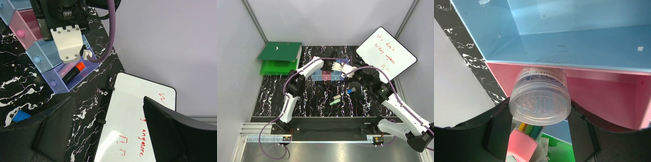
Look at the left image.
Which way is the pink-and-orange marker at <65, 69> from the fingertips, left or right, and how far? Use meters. Left 0.140 m.
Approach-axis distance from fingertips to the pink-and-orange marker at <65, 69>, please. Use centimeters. 22.6 cm.
